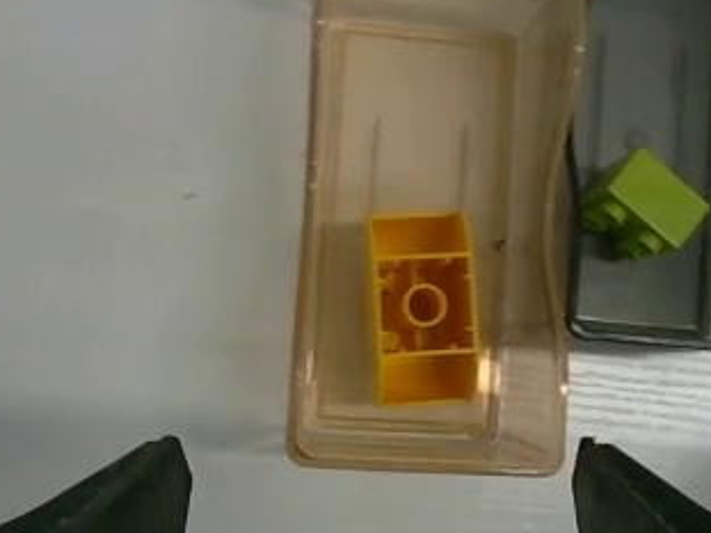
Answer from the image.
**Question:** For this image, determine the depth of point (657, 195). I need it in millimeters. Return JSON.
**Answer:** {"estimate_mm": 296}

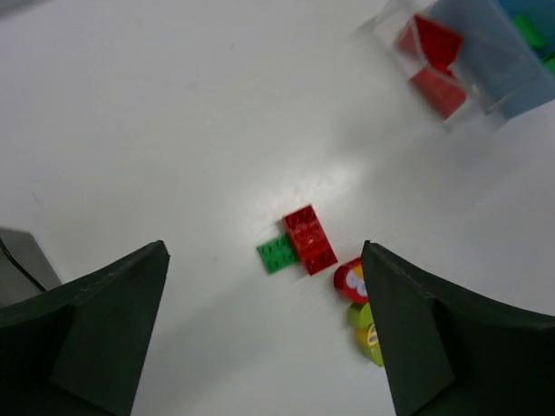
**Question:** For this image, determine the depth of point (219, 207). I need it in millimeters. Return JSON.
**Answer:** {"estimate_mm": 364}

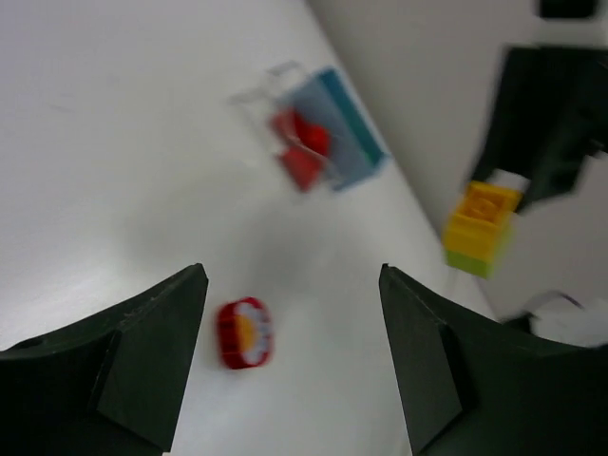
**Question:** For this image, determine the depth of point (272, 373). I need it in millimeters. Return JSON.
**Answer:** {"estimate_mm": 374}

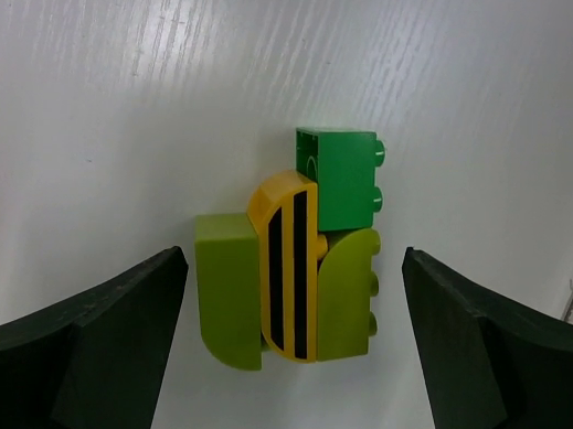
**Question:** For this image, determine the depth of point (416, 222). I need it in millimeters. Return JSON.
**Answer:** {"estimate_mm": 178}

